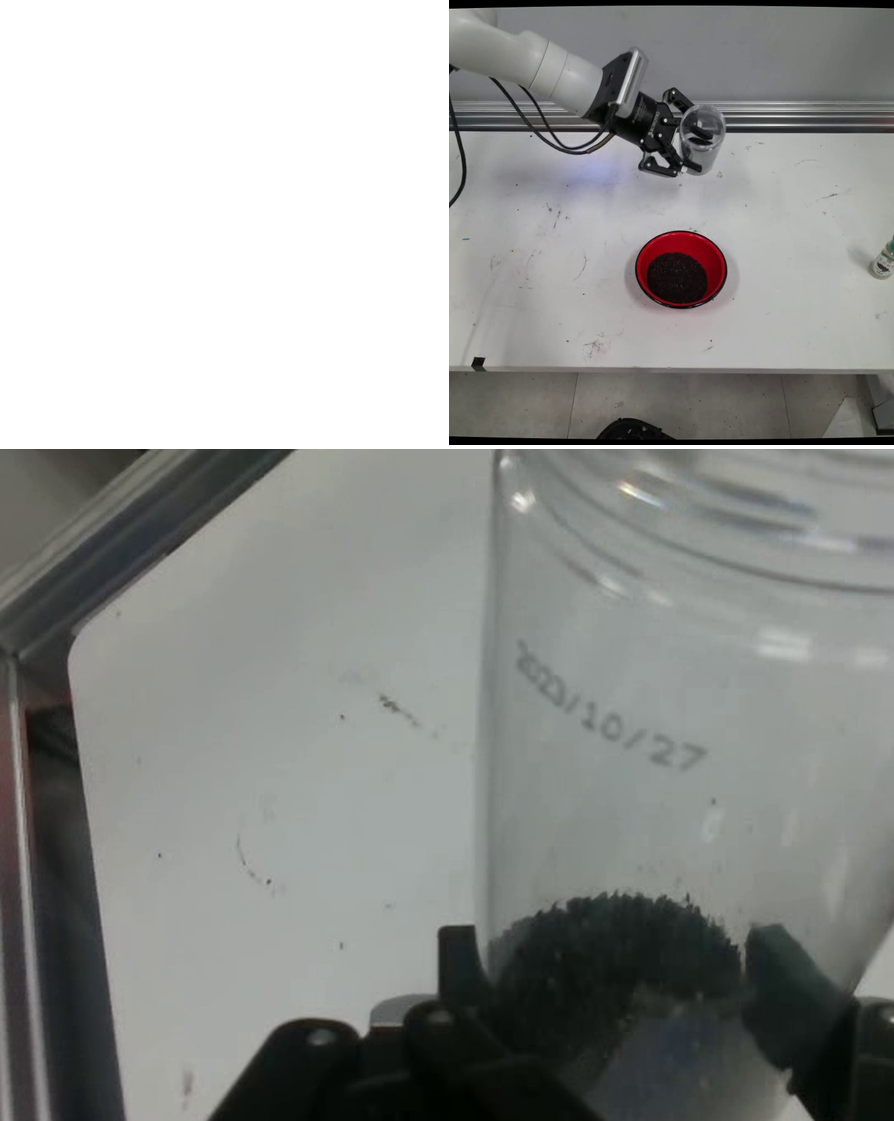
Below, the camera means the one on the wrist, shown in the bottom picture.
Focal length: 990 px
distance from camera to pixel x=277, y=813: 55.0 centimetres
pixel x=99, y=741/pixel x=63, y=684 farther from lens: Pixel x=63, y=684
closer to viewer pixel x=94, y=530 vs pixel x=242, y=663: Pixel x=242, y=663
